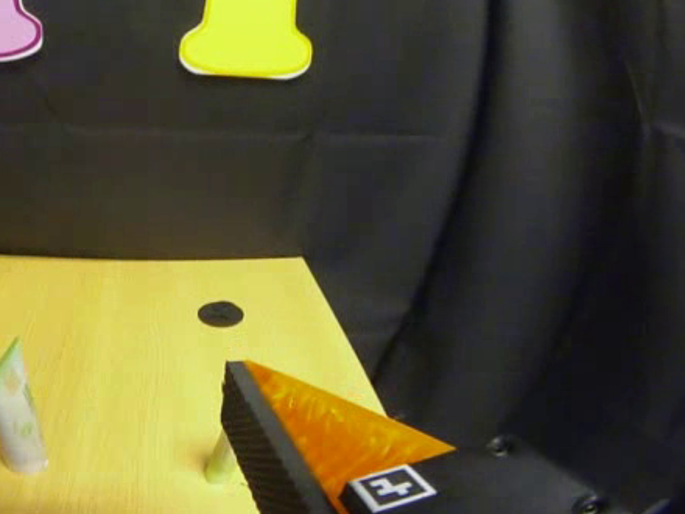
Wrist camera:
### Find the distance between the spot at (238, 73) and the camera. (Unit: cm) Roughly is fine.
53 cm

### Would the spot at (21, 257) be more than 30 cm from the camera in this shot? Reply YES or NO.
YES

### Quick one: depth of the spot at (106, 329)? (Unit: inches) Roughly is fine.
20 in

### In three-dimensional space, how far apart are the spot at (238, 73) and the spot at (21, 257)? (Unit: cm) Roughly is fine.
42 cm

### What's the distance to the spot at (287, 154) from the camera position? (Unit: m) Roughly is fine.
0.63 m

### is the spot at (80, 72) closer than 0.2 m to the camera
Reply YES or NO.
NO

